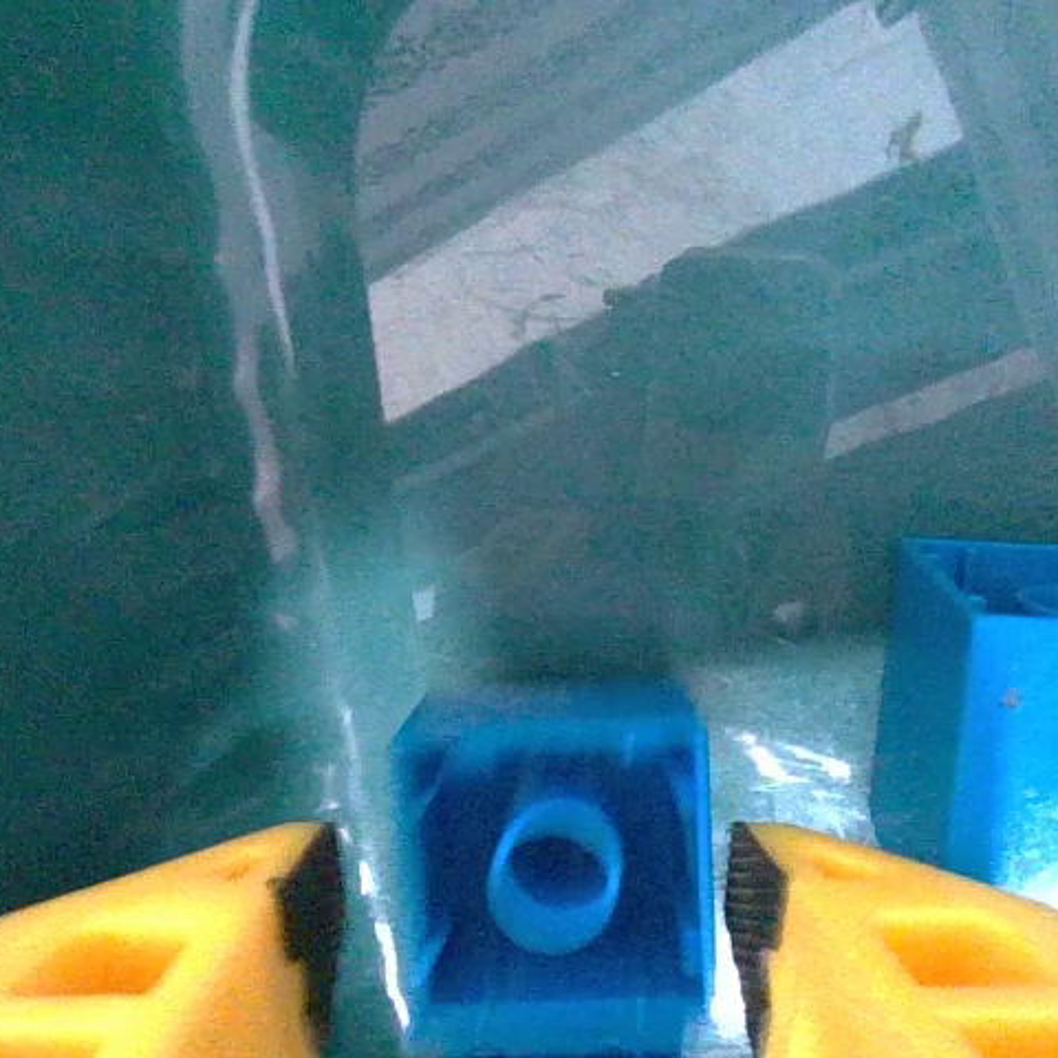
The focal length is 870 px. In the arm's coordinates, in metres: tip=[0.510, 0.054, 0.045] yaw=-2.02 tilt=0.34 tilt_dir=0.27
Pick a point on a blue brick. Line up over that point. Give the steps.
Blue brick: at (554, 871)
Where the gripper would land: (537, 865)
Gap right in the picture ≈ 0.002 m
Gap up in the picture ≈ -0.002 m
Picture right, in the arm's axes = (cos(yaw), sin(yaw)) = (cos(-2.02), sin(-2.02)) = (-0.434, -0.901)
Picture up, in the arm's axes = (-sin(yaw), cos(yaw)) = (0.901, -0.434)
Move = gap right × picture right + gap up × picture up = 0.002 × (-0.434, -0.901) + (-0.002) × (0.901, -0.434) = (-0.003, -0.001) m
New position = tip + move = (0.510, 0.054) + (-0.003, -0.001) = (0.507, 0.053) m
Distance to move = √((-0.003)² + (-0.001)²) = 0.003 m
Lined up already (within 0.02 m)? 0.003 < 0.02, so yes
